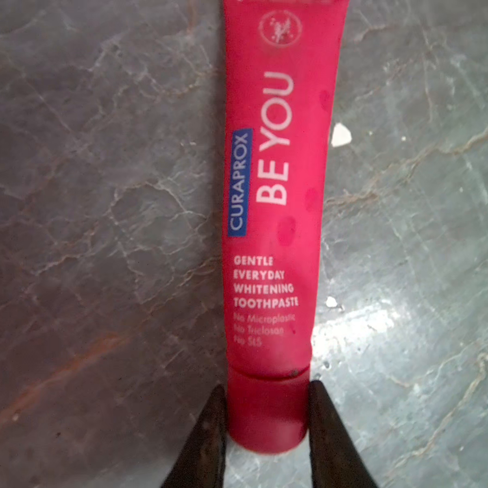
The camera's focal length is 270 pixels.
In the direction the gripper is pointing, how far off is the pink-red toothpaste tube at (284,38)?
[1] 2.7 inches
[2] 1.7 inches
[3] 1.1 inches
[2] 1.7 inches
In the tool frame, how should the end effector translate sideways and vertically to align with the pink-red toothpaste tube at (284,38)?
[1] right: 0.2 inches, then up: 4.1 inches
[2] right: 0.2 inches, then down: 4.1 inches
[1] right: 0.2 inches, then up: 4.1 inches
